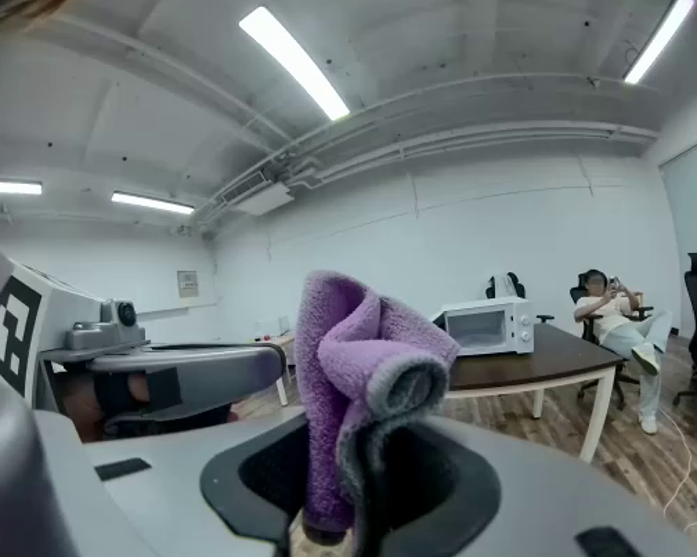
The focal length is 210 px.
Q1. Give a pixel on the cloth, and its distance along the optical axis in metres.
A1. (354, 369), 0.06 meters

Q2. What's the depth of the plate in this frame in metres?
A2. No plate visible.

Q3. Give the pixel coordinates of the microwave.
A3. (491, 325)

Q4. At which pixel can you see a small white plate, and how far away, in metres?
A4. No small white plate visible.

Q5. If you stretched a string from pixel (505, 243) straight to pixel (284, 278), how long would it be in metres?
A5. Roughly 3.40 meters.

